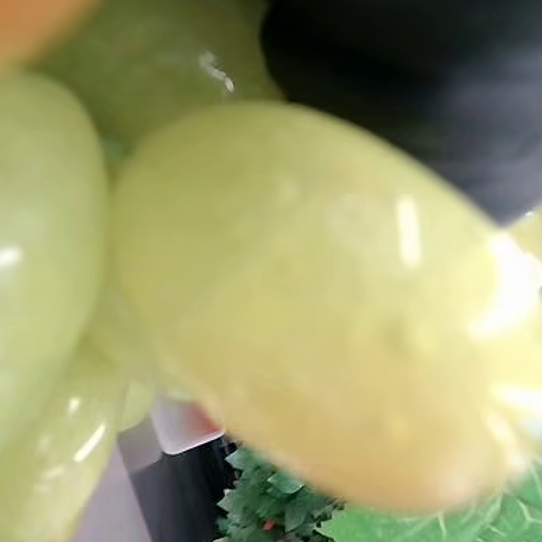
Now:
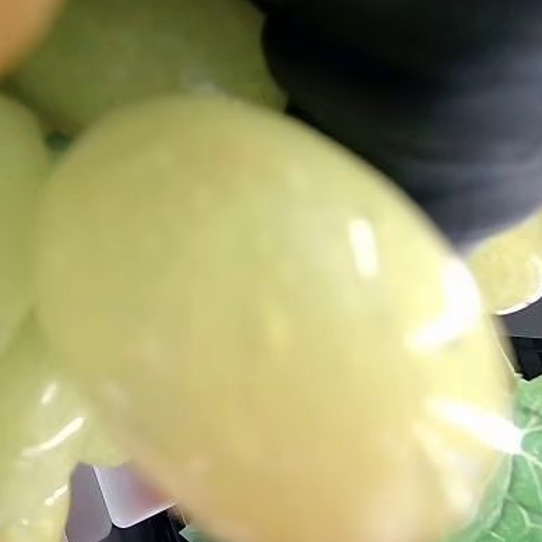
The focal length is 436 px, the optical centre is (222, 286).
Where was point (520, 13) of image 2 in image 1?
on the gripper
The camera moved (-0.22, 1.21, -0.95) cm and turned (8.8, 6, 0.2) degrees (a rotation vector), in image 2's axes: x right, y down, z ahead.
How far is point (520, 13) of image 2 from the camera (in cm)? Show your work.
In image 1: it moves with the camera, so can't triangulate
Depth ≈ 4.5 cm
